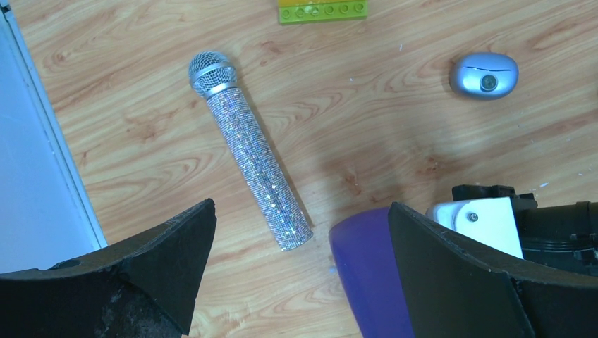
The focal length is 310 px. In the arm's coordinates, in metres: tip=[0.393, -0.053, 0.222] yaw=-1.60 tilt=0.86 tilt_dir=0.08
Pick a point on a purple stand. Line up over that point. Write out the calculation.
Purple stand: at (359, 236)
Spot straight below the gripper: (324, 180)
Error right in the image ≈ 0.038 m
Error up in the image ≈ -0.049 m
Image right, in the arm's axes = (cos(yaw), sin(yaw)) = (cos(-1.60), sin(-1.60)) = (-0.029, -1.000)
Image up, in the arm's axes = (-sin(yaw), cos(yaw)) = (1.000, -0.029)
Move = error right · image right + error up · image up = 0.038 · (-0.029, -1.000) + (-0.049) · (1.000, -0.029) = (-0.050, -0.037) m
Goal = tip + move = (0.393, -0.053) + (-0.050, -0.037) = (0.343, -0.090) m
Distance to move = √((-0.050)² + (-0.037)²) = 0.062 m
Lined up before moving (within 0.02 m)? 0.062 ≥ 0.02, so no
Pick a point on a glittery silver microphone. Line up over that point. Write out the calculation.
Glittery silver microphone: at (212, 74)
Spot straight below the gripper: (324, 180)
Error right in the image ≈ -0.113 m
Error up in the image ≈ 0.110 m
Image right, in the arm's axes = (cos(yaw), sin(yaw)) = (cos(-1.60), sin(-1.60)) = (-0.029, -1.000)
Image up, in the arm's axes = (-sin(yaw), cos(yaw)) = (1.000, -0.029)
Move = error right · image right + error up · image up = -0.113 · (-0.029, -1.000) + 0.110 · (1.000, -0.029) = (0.113, 0.110) m
Goal = tip + move = (0.393, -0.053) + (0.113, 0.110) = (0.506, 0.057) m
Distance to move = √(0.113² + 0.110²) = 0.158 m
Lined up before moving (within 0.02 m)? 0.158 ≥ 0.02, so no
